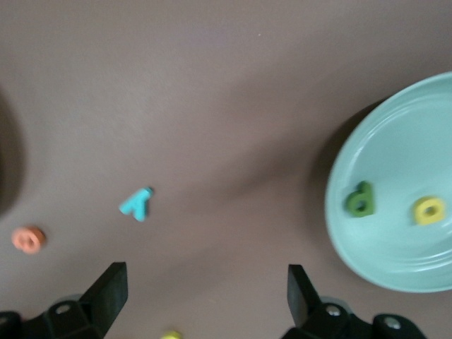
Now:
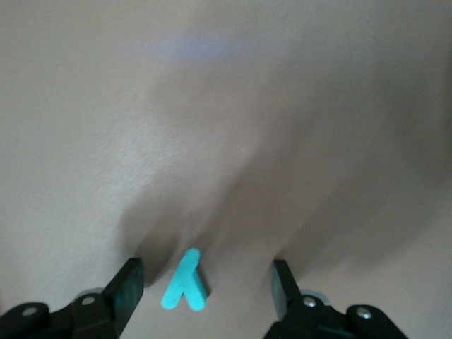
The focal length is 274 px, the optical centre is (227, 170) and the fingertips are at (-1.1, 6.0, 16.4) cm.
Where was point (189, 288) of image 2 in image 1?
[138, 208]
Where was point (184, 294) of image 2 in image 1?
[134, 210]
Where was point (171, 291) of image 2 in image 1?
[128, 205]
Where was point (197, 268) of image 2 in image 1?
[146, 202]
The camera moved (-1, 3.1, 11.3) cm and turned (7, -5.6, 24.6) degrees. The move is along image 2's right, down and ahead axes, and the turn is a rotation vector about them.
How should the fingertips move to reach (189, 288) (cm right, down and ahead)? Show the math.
Same point in image 1: (138, 208)
Lens distortion: small
Corrected for the turn = (138, 208) rotated by (-7, 5.6, -24.6) degrees = (195, 269)
Parallax in y = 269 - 288 = -19 px
Pixels from centre = 269 - 170 = 99 px
Depth = (focal length × move down - pixels from centre × move ahead) / parallax = (274 × 3.1 - 99 × 11.3) / (-19) = (849.4 - 1118.7) / (-19) = -269.3 / (-19) = 14.2 cm
Right of the camera = (x - centre x) × depth / focal length = (189 - 227) × 14.2 / 274 = -2.0 cm
Down from the camera = (y - centre y) × depth / focal length = (288 - 170) × 14.2 / 274 = 6.1 cm
From the fingertips = (right, down, depth) - fingertips = (-2.0, 6.1, 14.2) - (-1.1, 6.0, 16.4) = (-0.9, 0.1, -2.2) cm
Would the fingertips close on that exact spot? yes
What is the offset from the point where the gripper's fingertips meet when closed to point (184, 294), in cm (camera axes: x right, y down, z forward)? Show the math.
Same point in image 1: (134, 210)
Lens distortion: small
Corrected for the turn = (134, 210) rotated by (-7, 5.6, -24.6) degrees = (192, 273)
Parallax in y = 273 - 294 = -21 px
Pixels from centre = 273 - 170 = 103 px
Depth = (focal length × move down - pixels from centre × move ahead) / parallax = (274 × 3.1 - 103 × 11.3) / (-21) = (849.4 - 1163.9) / (-21) = -314.5 / (-21) = 15.0 cm
Right of the camera = (x - centre x) × depth / focal length = (184 - 227) × 15.0 / 274 = -2.4 cm
Down from the camera = (y - centre y) × depth / focal length = (294 - 170) × 15.0 / 274 = 6.8 cm
From the fingertips = (right, down, depth) - fingertips = (-2.4, 6.8, 15.0) - (-1.1, 6.0, 16.4) = (-1.3, 0.8, -1.4) cm
Would the fingertips close on that exact spot? yes
